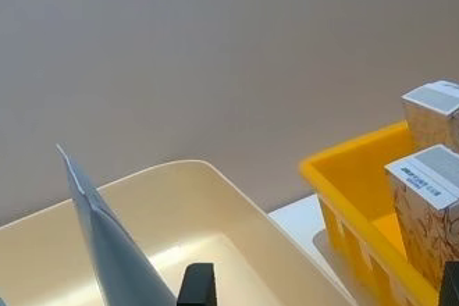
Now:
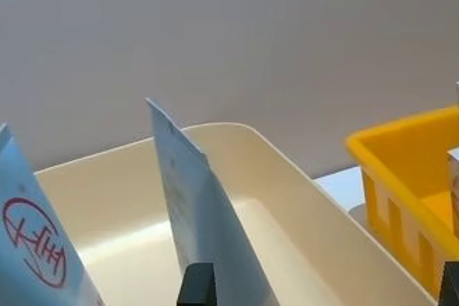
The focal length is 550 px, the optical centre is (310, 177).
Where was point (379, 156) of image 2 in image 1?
[331, 179]
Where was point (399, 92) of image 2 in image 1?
[357, 113]
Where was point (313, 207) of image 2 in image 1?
[265, 237]
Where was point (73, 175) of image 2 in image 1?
[34, 229]
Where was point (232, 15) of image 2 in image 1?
[178, 56]
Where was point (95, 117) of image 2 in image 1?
[52, 169]
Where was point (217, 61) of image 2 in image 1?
[169, 102]
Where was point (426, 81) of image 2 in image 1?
[383, 99]
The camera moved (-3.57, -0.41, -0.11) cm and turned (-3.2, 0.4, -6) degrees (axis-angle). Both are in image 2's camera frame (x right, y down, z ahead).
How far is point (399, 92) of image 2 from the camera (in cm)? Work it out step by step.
In image 1: (357, 113)
Lens distortion: small
Corrected for the turn = (357, 113) rotated by (3.2, -0.4, 6) degrees = (362, 87)
Shift in x = 362 - 399 = -37 px
Pixels from centre = 362 - 310 = 52 px
Depth = (focal length * move right - pixels from centre * move ahead) / shift = (550 * (-3.57) - 52 * (-0.11)) / (-37) = (-1963.5 - (-5.72)) / (-37) = -1957.78 / (-37) = 52.9 cm
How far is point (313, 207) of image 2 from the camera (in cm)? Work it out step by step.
In image 1: (265, 237)
Lens distortion: small
Corrected for the turn = (265, 237) rotated by (3.2, -0.4, 6) degrees = (257, 201)
Shift in x = 257 - 313 = -56 px
Pixels from centre = 257 - 310 = -53 px
Depth = (focal length * move right - pixels from centre * move ahead) / shift = (550 * (-3.57) - (-53) * (-0.11)) / (-56) = (-1963.5 - 5.83) / (-56) = -1969.33 / (-56) = 35.2 cm
